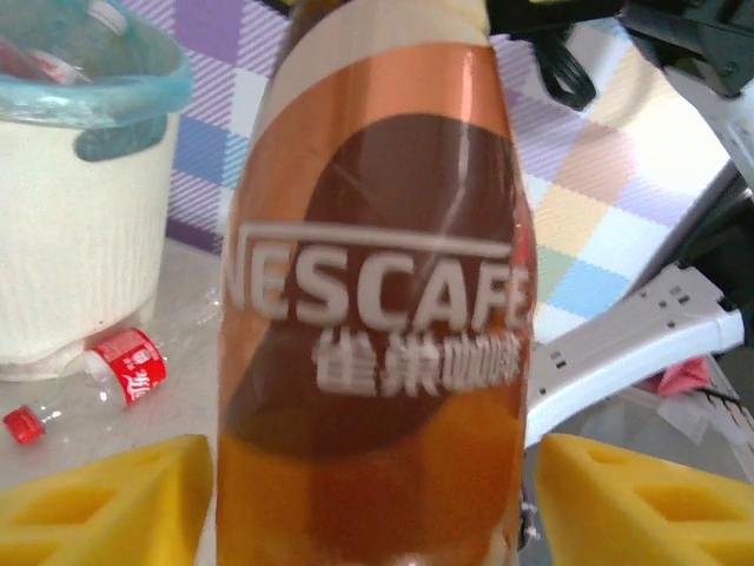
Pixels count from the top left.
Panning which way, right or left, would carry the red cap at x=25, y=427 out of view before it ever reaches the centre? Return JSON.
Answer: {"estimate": "right"}
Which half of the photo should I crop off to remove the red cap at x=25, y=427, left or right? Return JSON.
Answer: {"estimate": "left"}
